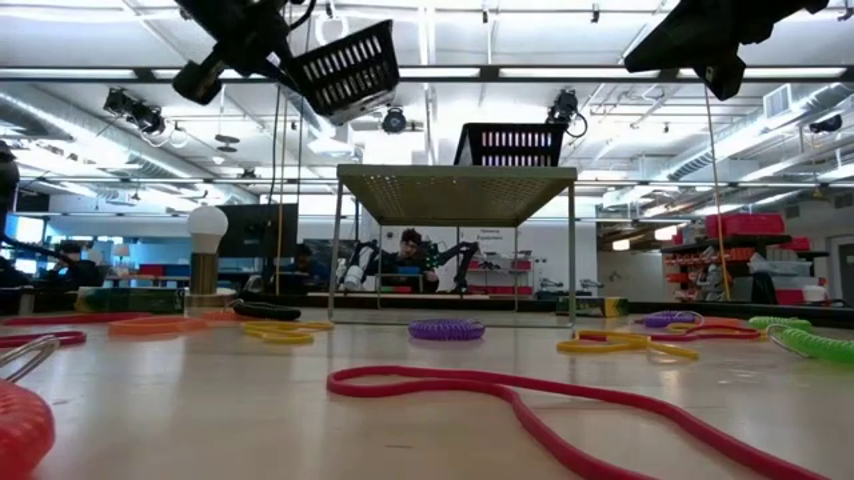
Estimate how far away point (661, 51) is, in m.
0.358
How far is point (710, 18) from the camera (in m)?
0.337
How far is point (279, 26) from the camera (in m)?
0.446
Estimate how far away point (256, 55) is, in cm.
43.2
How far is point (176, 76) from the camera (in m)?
0.428
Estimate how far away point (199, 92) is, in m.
0.454
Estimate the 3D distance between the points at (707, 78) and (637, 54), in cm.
11.4
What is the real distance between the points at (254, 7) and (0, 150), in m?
0.276
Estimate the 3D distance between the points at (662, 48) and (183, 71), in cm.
43.7
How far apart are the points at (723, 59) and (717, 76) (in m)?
0.071
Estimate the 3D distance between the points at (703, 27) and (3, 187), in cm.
62.9
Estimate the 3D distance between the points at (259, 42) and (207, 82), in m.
0.090
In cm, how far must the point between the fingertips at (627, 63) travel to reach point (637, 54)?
1.0
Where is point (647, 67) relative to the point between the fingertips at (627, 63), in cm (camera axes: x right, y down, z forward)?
1.6, 0.5, -0.3
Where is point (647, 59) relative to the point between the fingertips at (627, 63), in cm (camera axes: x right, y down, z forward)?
1.1, 0.2, -1.3
